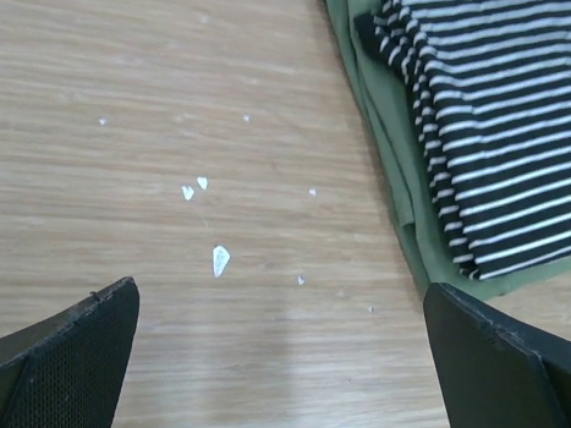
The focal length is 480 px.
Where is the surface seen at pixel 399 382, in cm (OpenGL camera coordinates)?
(6.4, -9.5, -26.4)

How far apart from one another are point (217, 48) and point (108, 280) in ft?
0.518

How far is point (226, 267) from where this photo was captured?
0.257m

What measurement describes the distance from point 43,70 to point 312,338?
205mm

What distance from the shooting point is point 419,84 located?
0.279 metres

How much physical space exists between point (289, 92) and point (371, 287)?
0.133 m

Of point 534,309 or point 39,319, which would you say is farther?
point 534,309

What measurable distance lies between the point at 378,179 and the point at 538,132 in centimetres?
9.9

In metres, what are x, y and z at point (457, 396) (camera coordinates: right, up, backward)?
(0.045, -0.048, -0.123)

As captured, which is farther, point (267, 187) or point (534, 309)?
point (534, 309)

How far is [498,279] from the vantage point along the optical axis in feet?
0.915

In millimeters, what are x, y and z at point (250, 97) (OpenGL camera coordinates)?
(-22, 71, -299)

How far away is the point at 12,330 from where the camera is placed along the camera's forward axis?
0.216 m

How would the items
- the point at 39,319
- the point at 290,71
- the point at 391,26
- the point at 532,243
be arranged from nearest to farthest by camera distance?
the point at 39,319, the point at 532,243, the point at 391,26, the point at 290,71

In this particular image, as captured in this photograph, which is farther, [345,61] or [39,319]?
[345,61]

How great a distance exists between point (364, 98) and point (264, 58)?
0.070m

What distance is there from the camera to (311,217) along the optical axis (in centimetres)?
28.3

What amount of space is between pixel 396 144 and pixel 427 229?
5.6cm

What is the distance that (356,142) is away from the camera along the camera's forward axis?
12.29 inches

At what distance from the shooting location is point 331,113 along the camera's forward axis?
31.4 cm

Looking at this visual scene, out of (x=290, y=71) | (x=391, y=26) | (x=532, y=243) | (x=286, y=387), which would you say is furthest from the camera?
(x=290, y=71)

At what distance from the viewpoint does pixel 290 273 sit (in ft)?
0.876

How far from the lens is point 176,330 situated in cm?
23.8
